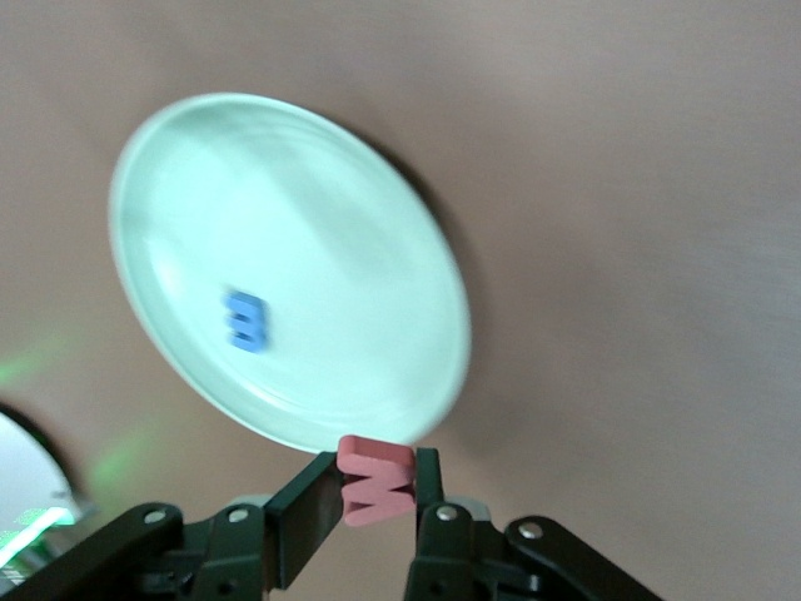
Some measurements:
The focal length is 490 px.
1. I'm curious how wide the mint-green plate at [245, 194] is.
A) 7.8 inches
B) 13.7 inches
A)
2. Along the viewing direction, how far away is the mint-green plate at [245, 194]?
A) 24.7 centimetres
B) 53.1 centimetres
A)
